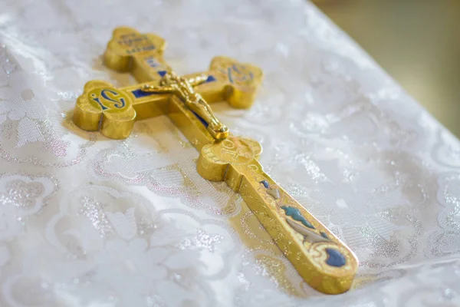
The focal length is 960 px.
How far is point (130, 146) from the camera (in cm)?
57.8
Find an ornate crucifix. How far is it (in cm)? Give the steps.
Position in the image: (214, 144)
Edges: (108, 45), (352, 275)
Span in the image = √((352 - 108)² + (275 - 45)²) = 335 px
Actual span ≈ 20.0 cm
Depth = focal length · actual span / span in the image = 960 · 20.0 / 335 = 57.3 cm
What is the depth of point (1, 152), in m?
0.543
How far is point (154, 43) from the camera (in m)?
0.654
